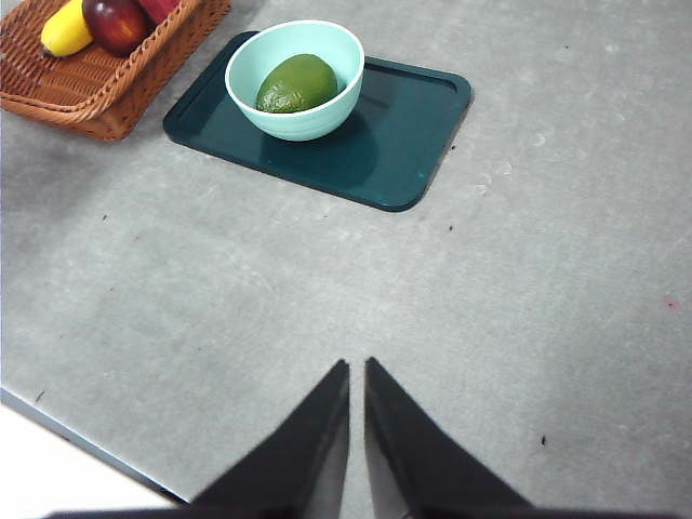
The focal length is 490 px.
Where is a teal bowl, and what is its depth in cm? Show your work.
Location: (320, 38)
Opposite edges: (225, 80), (361, 80)
Apparent size = 361 − 225 = 136 px
Real size ≈ 11.6 cm
Depth = focal length × real size ÷ apparent size = 490 × 11.6 ÷ 136 = 41.8 cm
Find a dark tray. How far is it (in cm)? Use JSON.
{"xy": [378, 161], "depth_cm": 42.7}
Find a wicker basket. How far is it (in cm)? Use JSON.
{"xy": [37, 91], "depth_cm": 52.3}
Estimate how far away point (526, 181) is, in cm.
40.2
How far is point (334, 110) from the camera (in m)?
0.40
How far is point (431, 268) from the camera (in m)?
0.37
